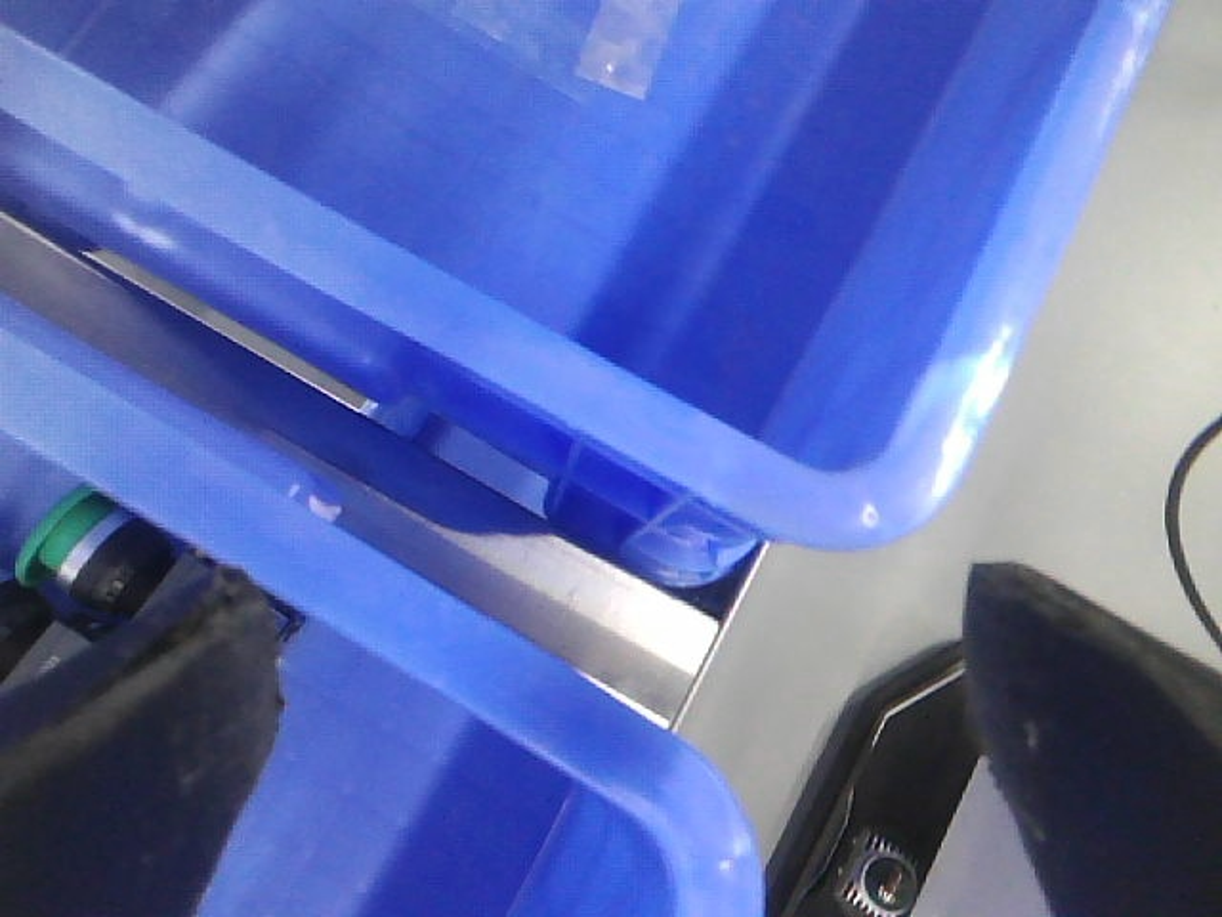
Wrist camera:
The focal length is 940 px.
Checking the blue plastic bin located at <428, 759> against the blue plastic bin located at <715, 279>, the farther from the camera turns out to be the blue plastic bin located at <715, 279>.
